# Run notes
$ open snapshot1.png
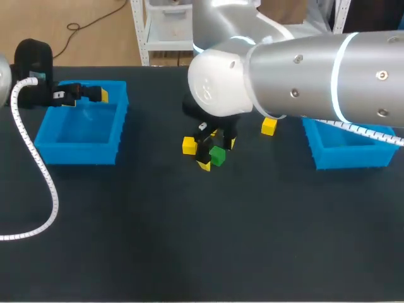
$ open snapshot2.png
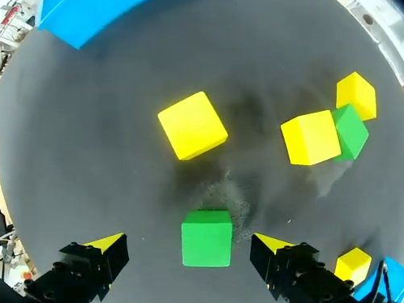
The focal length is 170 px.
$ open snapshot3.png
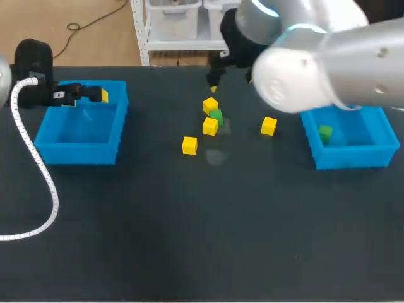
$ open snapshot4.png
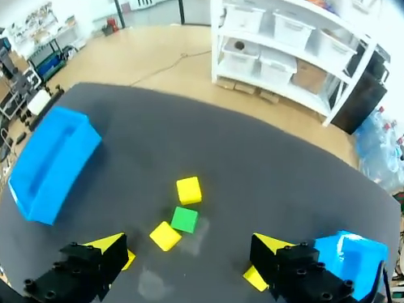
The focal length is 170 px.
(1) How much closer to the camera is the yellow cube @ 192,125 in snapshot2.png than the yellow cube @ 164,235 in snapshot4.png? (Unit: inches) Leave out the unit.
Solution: 4.9
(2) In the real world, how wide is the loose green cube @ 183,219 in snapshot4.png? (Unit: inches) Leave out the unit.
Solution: 1.3
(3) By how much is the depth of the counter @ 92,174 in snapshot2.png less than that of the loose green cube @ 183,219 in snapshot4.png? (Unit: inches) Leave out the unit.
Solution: 3.5
